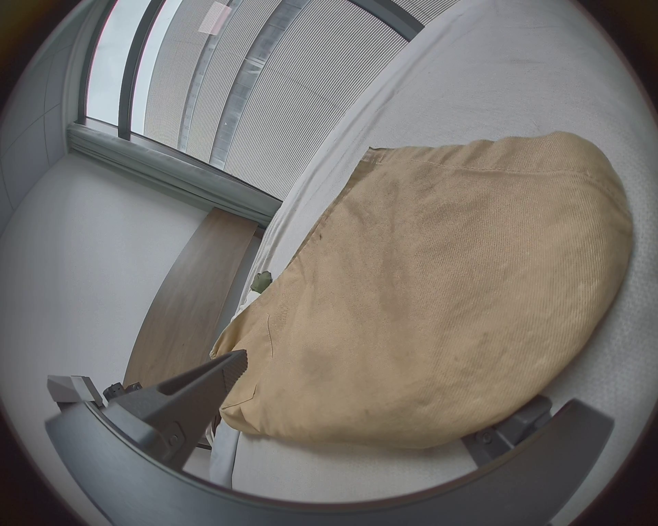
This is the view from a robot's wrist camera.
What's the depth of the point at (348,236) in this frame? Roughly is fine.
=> about 17 cm
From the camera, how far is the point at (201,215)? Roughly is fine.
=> about 119 cm
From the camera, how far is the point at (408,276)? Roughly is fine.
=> about 9 cm
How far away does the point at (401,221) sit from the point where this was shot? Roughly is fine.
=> about 11 cm
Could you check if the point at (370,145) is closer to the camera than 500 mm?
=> yes
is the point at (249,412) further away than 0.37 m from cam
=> no
